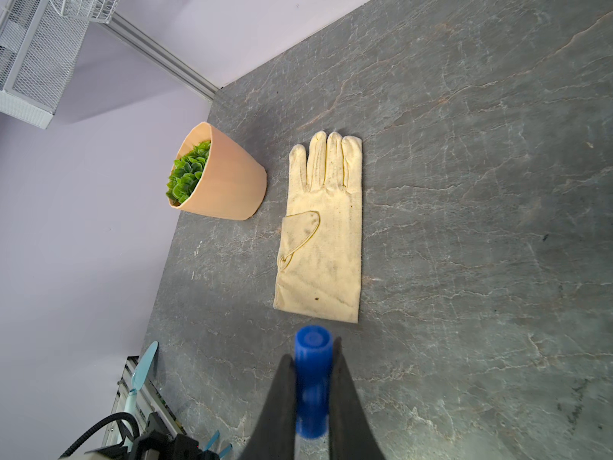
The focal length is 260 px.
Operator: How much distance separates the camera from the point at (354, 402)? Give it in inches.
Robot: 2.8 inches
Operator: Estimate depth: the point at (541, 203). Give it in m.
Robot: 0.207 metres
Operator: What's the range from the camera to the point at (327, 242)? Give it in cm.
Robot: 33.7 centimetres
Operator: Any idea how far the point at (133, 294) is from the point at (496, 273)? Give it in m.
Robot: 0.762 metres
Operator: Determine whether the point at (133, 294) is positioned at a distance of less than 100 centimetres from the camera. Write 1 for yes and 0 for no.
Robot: 1
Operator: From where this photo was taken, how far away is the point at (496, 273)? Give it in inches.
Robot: 8.5 inches
